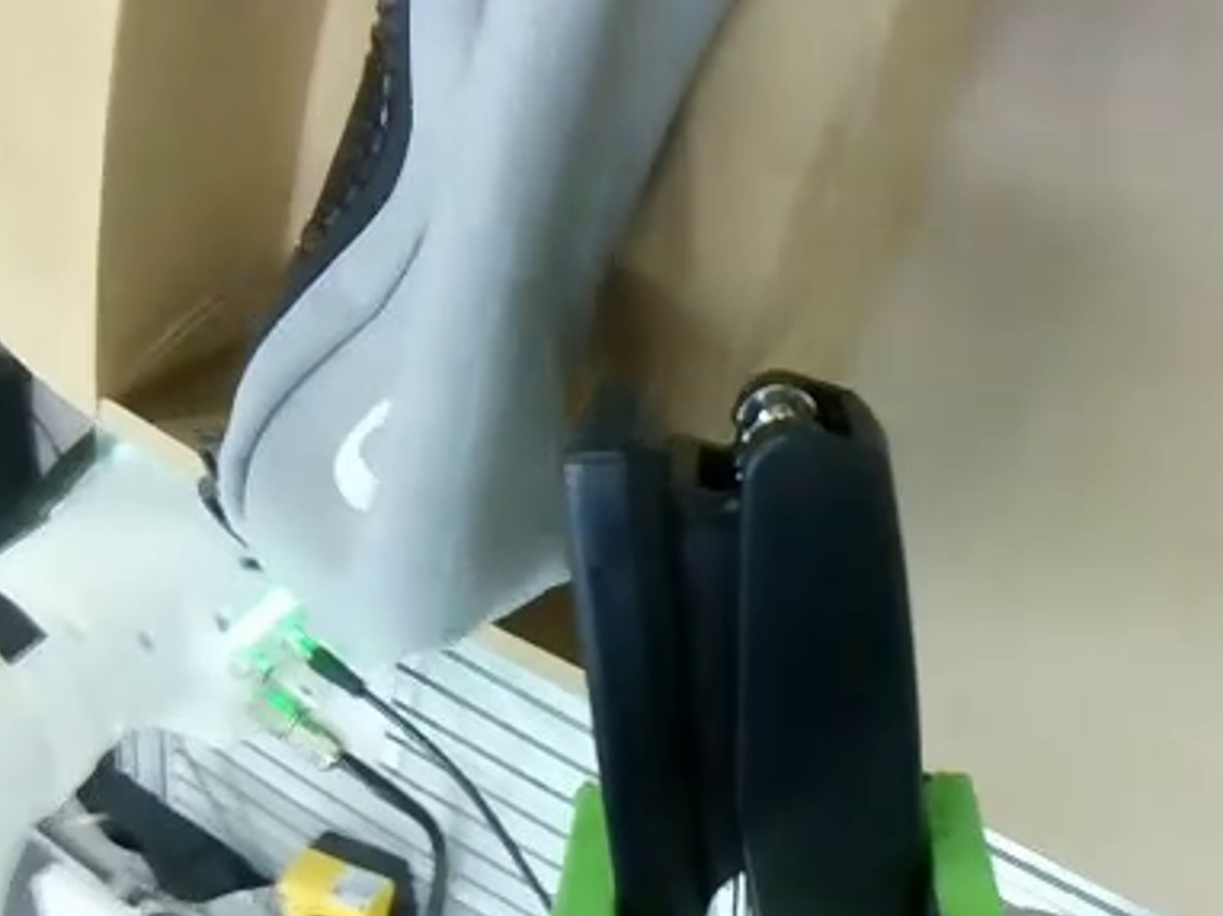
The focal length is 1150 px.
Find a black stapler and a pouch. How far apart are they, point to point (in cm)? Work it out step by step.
Black stapler: at (798, 629), depth ≈ 11.7 cm
Pouch: at (523, 184), depth ≈ 20.2 cm
Offset across the image ≈ 8.8 cm
Depth offset = 20.2 - 11.7 = 8.5 cm
Distance = √(offset across the image² + depth offset²) = √(8.8² + 8.5²) = 12.2 cm
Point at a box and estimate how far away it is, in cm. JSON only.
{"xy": [30, 59], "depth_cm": 26.1}
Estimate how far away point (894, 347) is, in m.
0.30
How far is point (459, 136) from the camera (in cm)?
19.8
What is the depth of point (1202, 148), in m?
0.25
